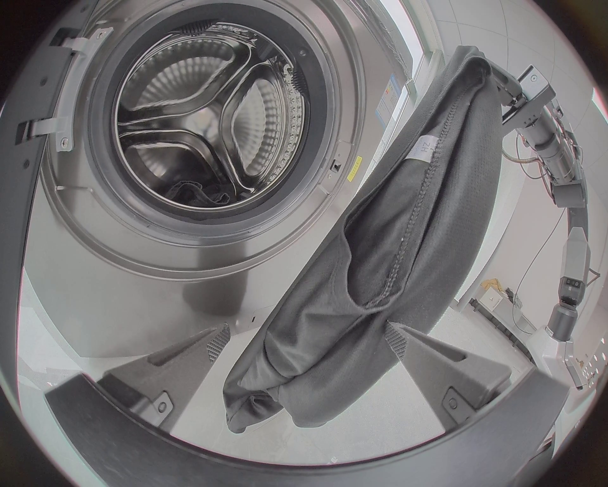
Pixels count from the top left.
1. How far does the camera sit from the spot at pixel (172, 295) in centimeters? A rough figure will do. Don't use digits.
twenty-one centimetres
2. Depth reading at the spot at pixel (191, 277) in centimeters? A rough figure will do. Don't use digits.
twenty-two centimetres
3. Distance to the spot at pixel (249, 135) exceeds distance to the spot at pixel (325, 115) by how much in centimeters? A rough figure will do. Don't use digits.
twenty-one centimetres
4. Let me know whether the spot at pixel (235, 308) is farther from the camera than 22 centimetres. Yes or no?
yes
